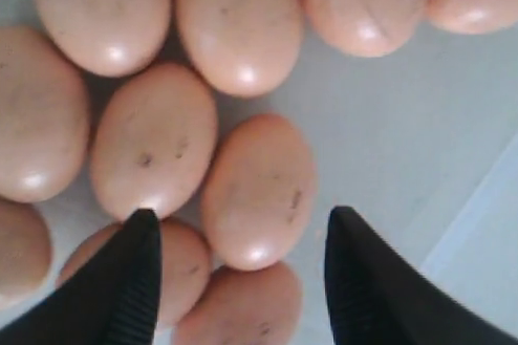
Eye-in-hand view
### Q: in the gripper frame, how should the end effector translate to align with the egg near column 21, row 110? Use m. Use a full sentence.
To aim the arm at the egg near column 21, row 110, jog it 0.067 m to the left and 0.017 m up.

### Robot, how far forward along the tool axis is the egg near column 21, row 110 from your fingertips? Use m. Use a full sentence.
The approach depth from the fingertips to the egg near column 21, row 110 is about 0.045 m.

